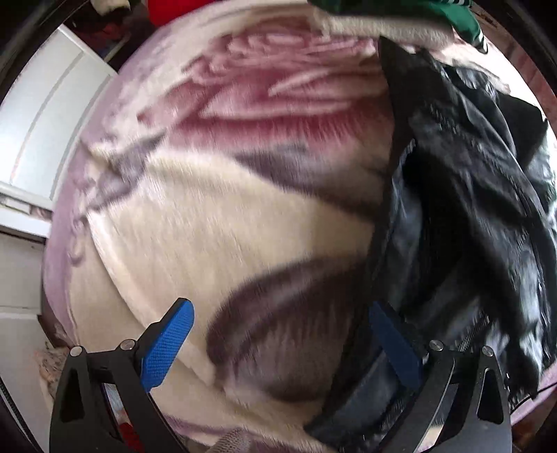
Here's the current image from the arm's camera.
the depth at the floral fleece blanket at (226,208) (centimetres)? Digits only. 20.1
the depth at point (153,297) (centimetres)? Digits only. 19.7
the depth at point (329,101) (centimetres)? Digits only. 20.9
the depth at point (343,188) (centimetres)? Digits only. 18.8
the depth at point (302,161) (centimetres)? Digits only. 19.9
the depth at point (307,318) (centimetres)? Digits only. 17.1
